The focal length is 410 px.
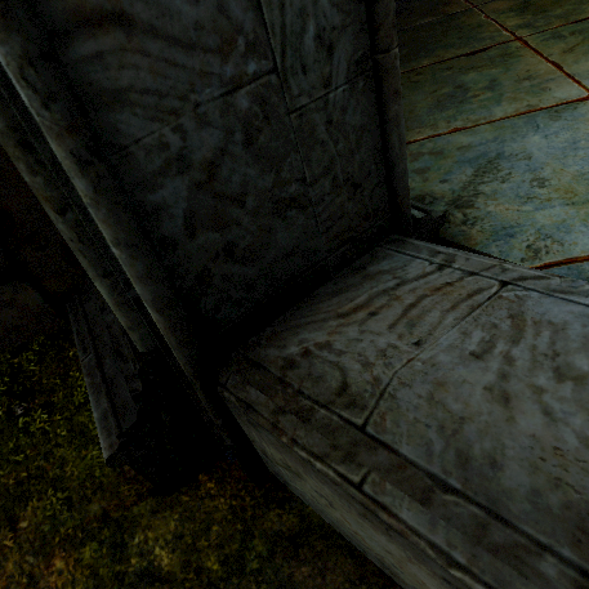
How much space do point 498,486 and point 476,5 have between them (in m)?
4.30

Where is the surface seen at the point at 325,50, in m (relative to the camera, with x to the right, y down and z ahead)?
(0.06, -0.47, 0.87)

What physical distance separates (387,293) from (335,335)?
0.58 ft

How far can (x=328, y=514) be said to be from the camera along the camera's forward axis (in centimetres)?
106

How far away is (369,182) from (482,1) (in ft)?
12.3

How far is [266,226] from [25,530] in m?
1.26

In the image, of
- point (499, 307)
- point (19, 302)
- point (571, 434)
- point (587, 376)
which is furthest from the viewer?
point (19, 302)

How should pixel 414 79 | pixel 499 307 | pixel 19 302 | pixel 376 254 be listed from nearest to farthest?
pixel 499 307 < pixel 376 254 < pixel 19 302 < pixel 414 79

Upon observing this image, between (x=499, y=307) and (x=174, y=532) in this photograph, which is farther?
(x=174, y=532)

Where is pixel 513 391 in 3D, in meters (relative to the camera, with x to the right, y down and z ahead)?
(0.40, 0.18, 0.75)

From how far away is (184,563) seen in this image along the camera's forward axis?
3.69 ft

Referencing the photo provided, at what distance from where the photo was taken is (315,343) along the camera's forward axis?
97 cm

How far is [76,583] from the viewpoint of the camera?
1121mm

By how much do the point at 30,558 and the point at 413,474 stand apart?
125 cm

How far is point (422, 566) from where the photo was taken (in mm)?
694

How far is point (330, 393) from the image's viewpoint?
2.80ft

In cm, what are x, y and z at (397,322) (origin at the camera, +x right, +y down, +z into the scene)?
(24, 7, 95)

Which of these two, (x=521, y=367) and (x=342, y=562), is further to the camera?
(x=342, y=562)

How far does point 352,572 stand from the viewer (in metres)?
1.04

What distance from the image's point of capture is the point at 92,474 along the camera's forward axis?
4.48 ft

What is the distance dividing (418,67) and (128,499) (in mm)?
3151

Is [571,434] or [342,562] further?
[342,562]

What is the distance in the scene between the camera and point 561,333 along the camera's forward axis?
2.69ft
